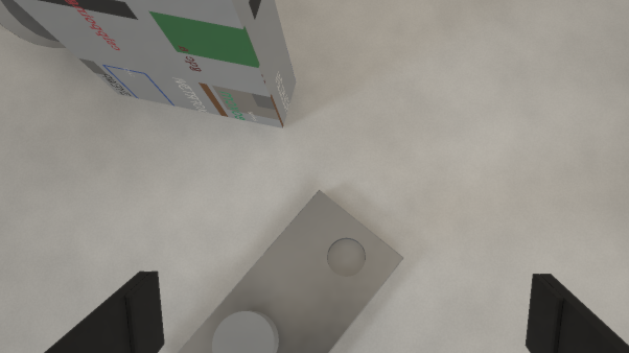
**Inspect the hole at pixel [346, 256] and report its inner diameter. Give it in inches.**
0.6 inches.

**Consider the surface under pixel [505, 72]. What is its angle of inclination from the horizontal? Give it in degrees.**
0 degrees.

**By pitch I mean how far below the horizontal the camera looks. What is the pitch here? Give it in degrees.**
72 degrees.

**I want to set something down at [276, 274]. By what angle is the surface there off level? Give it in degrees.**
0 degrees.

